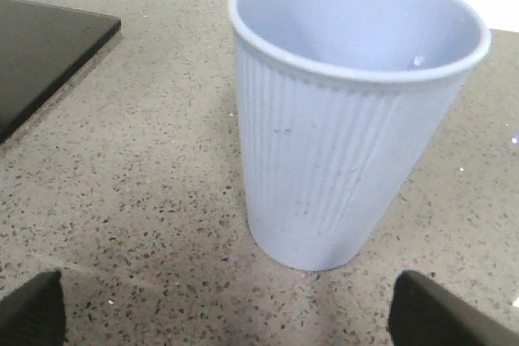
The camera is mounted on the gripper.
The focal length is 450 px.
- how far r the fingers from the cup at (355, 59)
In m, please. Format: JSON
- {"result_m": 0.115}
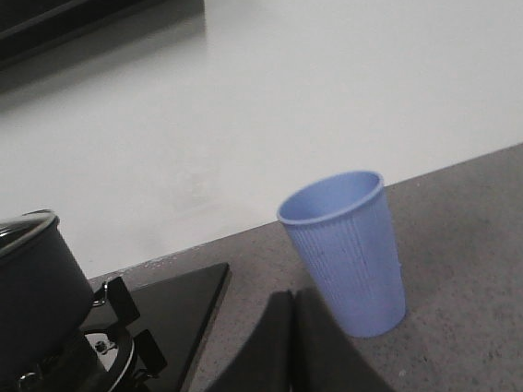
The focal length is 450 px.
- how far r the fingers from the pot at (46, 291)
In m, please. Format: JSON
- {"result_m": 0.304}
